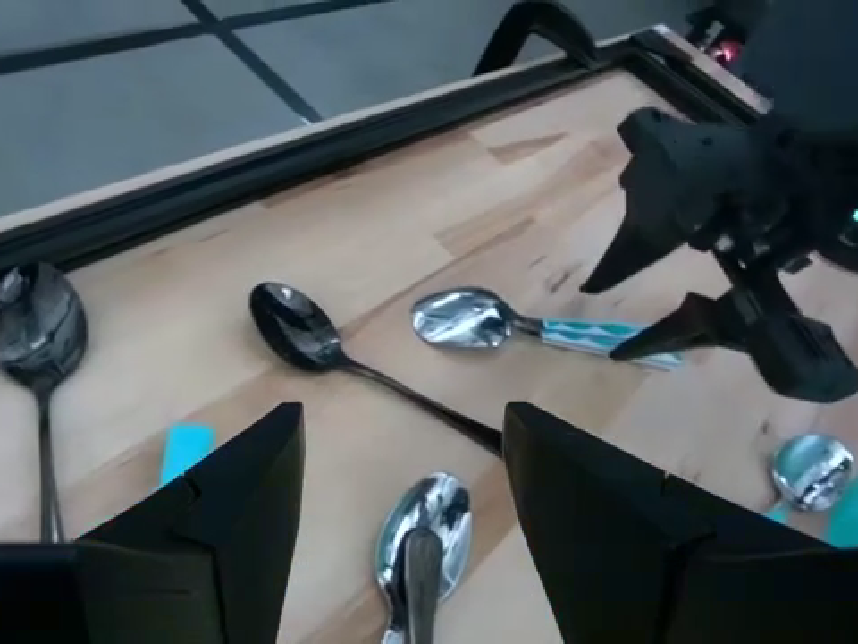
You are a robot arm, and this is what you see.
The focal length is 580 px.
(1) In a mirror-image copy of this photo, is the dark shiny spoon located at column 295, row 324 to the left or right of the silver spoon located at column 36, row 319?
Solution: left
(2) A tool is carried from the dark shiny spoon located at column 295, row 324 straight over to the silver spoon located at column 36, row 319. Does it head left or right in the picture?
Solution: left
